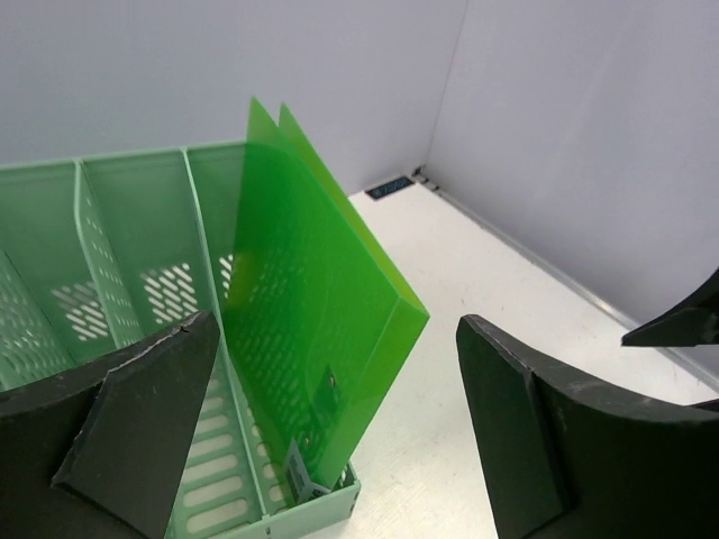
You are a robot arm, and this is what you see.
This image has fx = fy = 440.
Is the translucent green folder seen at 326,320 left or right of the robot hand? left
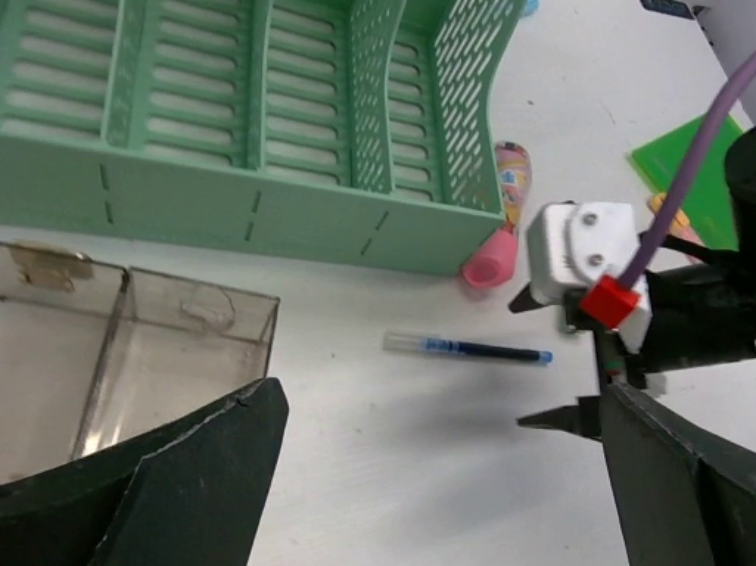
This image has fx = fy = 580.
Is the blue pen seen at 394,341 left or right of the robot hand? left
